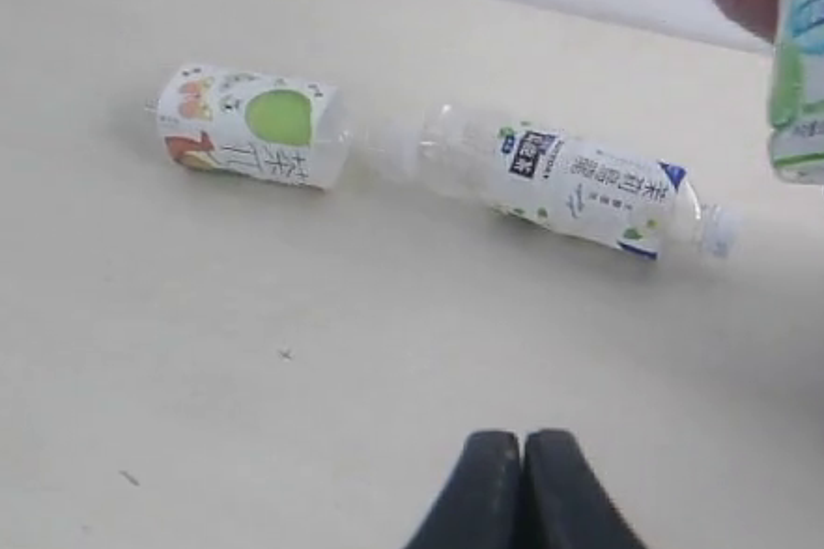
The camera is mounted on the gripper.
At full length, the slim white-and-blue-labelled bottle at (583, 189) measures close to twenty-four centimetres.
The distance between the camera and the slim white-and-blue-labelled bottle at (583, 189) comes out to fifty-six centimetres.
The slim white-and-blue-labelled bottle at (583, 189) is roughly six centimetres across.
